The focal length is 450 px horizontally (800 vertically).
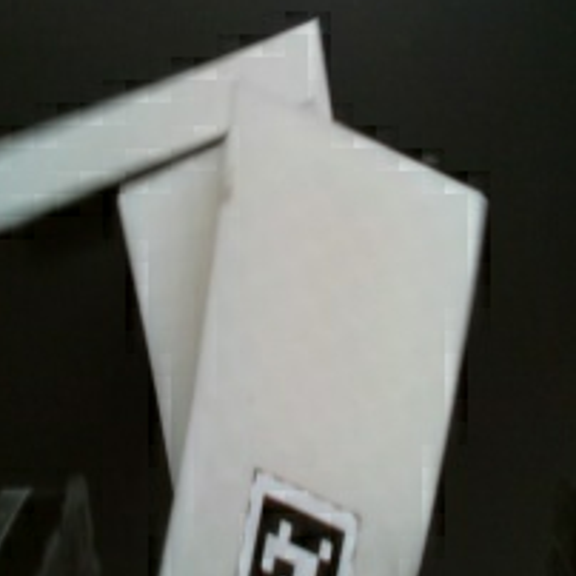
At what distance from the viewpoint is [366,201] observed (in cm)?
9.7

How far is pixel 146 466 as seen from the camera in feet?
0.864

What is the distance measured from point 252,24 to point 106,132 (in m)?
0.085

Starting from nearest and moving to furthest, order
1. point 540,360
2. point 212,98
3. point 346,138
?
1. point 346,138
2. point 212,98
3. point 540,360

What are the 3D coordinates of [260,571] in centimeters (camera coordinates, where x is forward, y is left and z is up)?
(10.1, 0.6, -3.5)

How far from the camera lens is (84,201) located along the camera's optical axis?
9.75 inches

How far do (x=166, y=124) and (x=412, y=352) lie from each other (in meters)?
0.161

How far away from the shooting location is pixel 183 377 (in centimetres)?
12.4

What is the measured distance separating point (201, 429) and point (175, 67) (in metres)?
0.177

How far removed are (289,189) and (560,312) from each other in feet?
0.844

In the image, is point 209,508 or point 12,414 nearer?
point 209,508

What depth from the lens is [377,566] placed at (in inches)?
4.05

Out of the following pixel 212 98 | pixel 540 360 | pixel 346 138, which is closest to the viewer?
pixel 346 138

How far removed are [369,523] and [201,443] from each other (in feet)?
0.128

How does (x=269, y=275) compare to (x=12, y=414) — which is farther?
(x=12, y=414)

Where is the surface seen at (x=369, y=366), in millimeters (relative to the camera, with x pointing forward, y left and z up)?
(100, -18, -10)

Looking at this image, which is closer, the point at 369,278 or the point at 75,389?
the point at 369,278

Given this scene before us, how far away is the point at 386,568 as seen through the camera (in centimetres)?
10.3

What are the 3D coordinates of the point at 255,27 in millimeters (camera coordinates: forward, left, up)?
(250, 18, 82)

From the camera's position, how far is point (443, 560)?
0.954 feet

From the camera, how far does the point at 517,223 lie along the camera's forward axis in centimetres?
27.8

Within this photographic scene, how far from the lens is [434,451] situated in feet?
0.336
